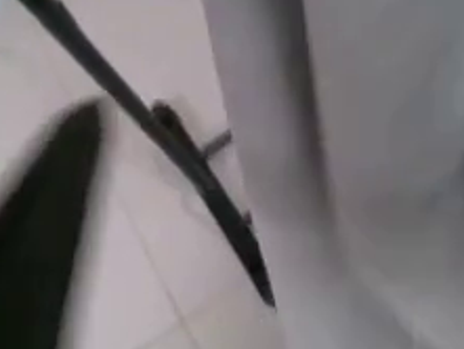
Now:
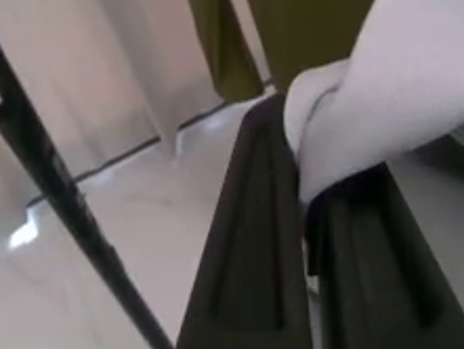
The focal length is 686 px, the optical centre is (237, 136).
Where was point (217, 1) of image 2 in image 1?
out of view
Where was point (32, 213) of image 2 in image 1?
out of view
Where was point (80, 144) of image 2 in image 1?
out of view
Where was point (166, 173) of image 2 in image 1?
out of view
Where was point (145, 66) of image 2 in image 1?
out of view
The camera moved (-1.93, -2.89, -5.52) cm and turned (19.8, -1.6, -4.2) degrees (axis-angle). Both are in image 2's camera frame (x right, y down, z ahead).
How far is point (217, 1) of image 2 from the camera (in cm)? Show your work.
Same point in image 1: out of view, so can't triangulate
Depth by eye ≈ 79.9 cm
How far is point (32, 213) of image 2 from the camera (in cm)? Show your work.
Same point in image 1: out of view, so can't triangulate
Depth by eye ≈ 158.6 cm
